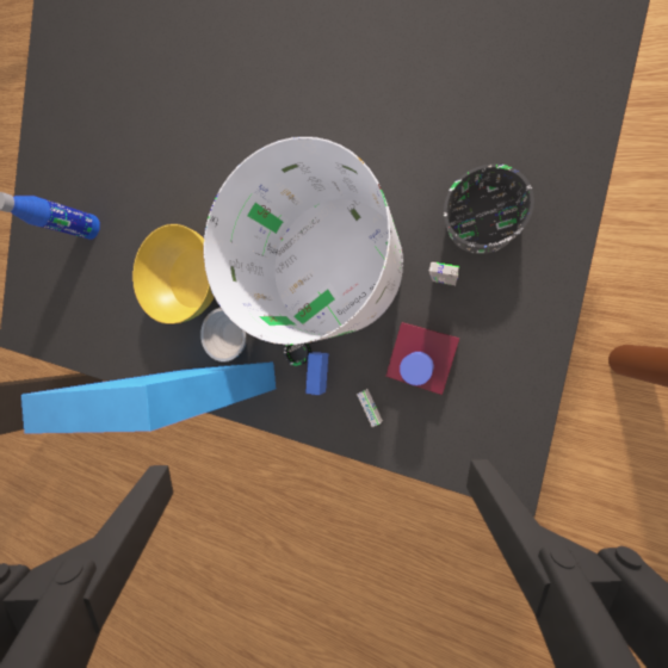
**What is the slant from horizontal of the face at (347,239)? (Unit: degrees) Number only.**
0

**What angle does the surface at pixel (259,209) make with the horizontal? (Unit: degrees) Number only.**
87

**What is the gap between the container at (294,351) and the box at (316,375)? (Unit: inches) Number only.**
0.3

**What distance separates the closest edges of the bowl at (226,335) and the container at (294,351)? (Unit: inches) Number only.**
2.7

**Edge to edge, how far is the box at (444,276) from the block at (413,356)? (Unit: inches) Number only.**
2.7

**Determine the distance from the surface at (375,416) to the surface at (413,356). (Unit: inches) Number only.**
4.7

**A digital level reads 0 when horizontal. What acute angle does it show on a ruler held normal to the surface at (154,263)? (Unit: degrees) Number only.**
30

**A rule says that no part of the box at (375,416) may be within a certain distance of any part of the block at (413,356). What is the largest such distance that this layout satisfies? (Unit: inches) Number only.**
1.6

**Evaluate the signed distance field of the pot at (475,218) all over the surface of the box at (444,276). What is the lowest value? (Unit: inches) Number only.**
1.3

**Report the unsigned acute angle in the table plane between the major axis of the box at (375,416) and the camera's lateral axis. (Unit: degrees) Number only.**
64

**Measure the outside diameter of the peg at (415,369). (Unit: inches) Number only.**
1.6

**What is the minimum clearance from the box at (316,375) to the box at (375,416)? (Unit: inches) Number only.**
2.2

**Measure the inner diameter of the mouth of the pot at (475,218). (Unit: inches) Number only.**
3.6

